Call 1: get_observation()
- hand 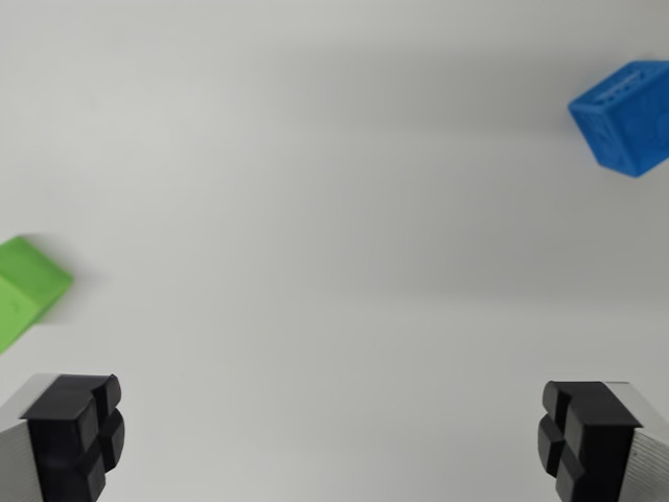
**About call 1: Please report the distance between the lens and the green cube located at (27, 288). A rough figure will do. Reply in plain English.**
Depth: 372 millimeters.

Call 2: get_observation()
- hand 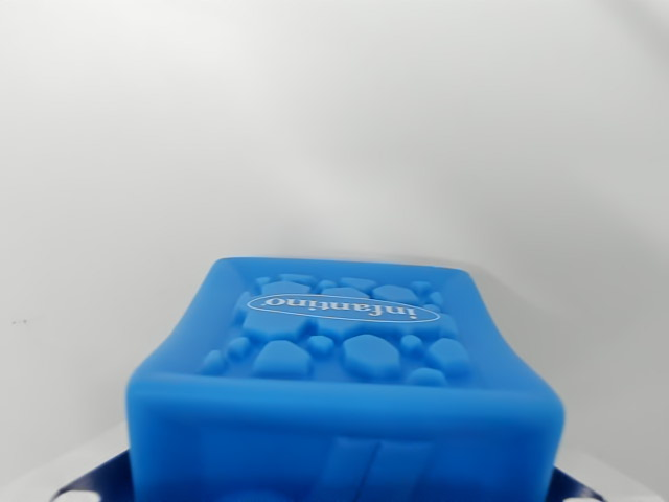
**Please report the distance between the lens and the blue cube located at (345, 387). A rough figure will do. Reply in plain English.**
Estimated at 71 millimeters.

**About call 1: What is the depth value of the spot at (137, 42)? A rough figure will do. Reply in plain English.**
Depth: 366 millimeters.

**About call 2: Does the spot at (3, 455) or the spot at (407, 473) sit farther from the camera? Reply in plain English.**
The spot at (3, 455) is deeper.

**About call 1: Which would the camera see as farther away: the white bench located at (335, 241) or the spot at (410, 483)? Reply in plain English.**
That's the spot at (410, 483).

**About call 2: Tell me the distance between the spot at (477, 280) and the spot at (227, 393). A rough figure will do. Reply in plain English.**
Estimated: 71 millimeters.

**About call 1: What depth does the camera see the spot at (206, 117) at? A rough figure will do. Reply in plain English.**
Estimated at 383 millimeters.

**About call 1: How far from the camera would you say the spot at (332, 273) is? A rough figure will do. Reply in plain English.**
The spot at (332, 273) sits about 422 millimeters away.

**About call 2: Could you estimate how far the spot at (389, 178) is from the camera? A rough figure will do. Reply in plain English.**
I'd estimate 115 millimeters.

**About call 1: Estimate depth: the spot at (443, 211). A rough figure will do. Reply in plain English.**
410 millimeters.

